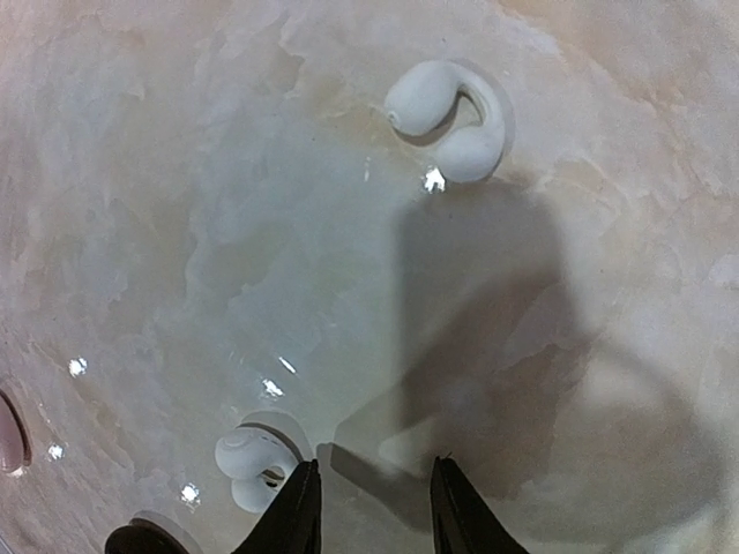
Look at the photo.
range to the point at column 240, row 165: 97mm.
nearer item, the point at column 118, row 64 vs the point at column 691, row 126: The point at column 691, row 126.
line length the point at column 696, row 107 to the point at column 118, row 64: 176mm.
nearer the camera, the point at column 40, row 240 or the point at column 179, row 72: The point at column 179, row 72.
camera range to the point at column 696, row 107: 70mm.
